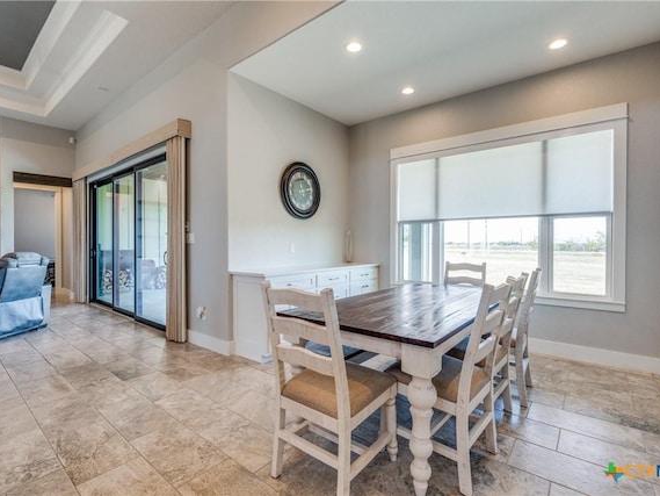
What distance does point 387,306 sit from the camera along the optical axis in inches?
81.2

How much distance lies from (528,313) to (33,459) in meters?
3.08

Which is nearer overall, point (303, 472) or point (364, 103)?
point (303, 472)

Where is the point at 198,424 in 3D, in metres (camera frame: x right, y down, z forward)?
(-0.83, 1.12, 2.06)

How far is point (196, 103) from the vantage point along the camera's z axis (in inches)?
143

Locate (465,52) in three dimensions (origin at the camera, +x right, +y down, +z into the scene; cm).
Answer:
(123, -177, 295)

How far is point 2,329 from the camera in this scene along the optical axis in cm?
377

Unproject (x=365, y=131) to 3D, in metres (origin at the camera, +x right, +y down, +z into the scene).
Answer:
(0.52, -1.67, 4.67)

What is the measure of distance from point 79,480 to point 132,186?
4119mm

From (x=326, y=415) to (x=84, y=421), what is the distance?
1.76 meters

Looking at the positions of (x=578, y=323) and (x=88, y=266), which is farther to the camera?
(x=88, y=266)

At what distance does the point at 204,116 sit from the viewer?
3531 mm

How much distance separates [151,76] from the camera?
4.26 m

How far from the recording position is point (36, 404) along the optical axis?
7.57 ft

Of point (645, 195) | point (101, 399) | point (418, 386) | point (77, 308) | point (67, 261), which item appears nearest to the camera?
point (418, 386)

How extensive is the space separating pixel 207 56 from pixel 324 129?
5.31ft

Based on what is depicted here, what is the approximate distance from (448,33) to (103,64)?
13.4 feet

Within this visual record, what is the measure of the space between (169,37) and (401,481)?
449cm

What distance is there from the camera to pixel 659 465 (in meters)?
1.66

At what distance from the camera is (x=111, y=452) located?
1783 mm

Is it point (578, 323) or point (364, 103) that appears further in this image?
point (364, 103)

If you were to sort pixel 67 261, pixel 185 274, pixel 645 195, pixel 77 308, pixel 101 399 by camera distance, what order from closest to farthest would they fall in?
pixel 101 399, pixel 645 195, pixel 185 274, pixel 77 308, pixel 67 261

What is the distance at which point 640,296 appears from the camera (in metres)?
2.88
